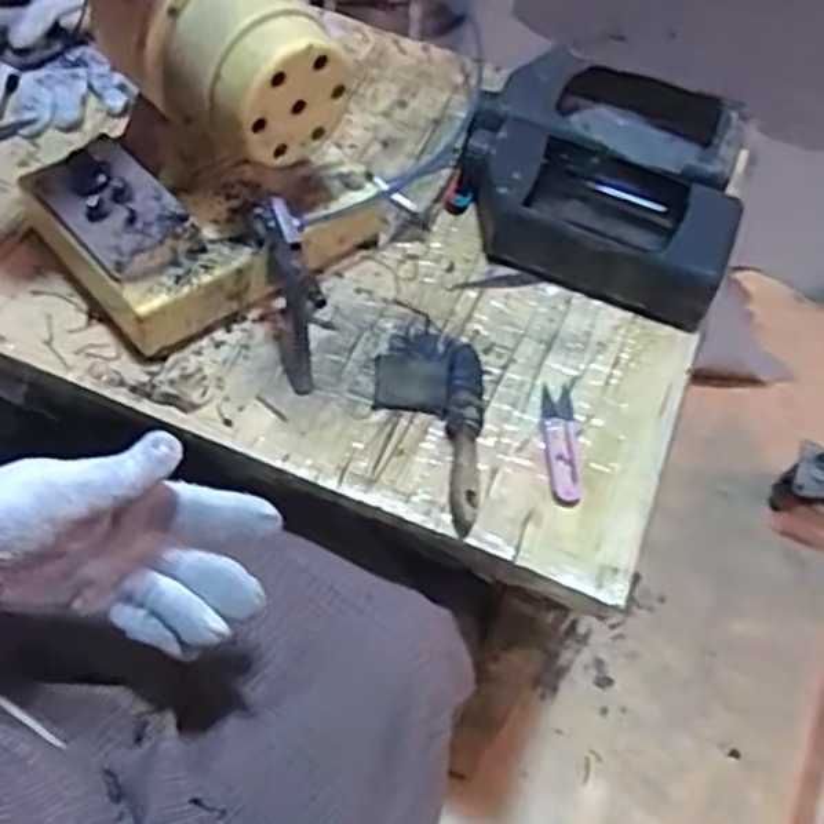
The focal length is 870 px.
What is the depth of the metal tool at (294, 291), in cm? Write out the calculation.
Edges: (267, 198), (312, 391)
Physical size across the view: about 13.7 cm
Size in the image = sqrt((312 - 267)^2 + (391 - 198)^2) = 198 px
Depth = focal length * physical size / size in the image = 870 * 13.7 / 198 = 60.2 cm
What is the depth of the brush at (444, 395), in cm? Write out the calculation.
Edges: (465, 342), (458, 537)
Physical size across the view: about 13.6 cm
Size in the image = sqrt((465 - 458)^2 + (537 - 342)^2) = 195 px
Depth = focal length * physical size / size in the image = 870 * 13.6 / 195 = 60.7 cm
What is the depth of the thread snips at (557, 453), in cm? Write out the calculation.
Edges: (547, 386), (564, 507)
Physical size across the view: about 8.6 cm
Size in the image = sqrt((564 - 547)^2 + (507 - 386)^2) = 122 px
Depth = focal length * physical size / size in the image = 870 * 8.6 / 122 = 61.3 cm
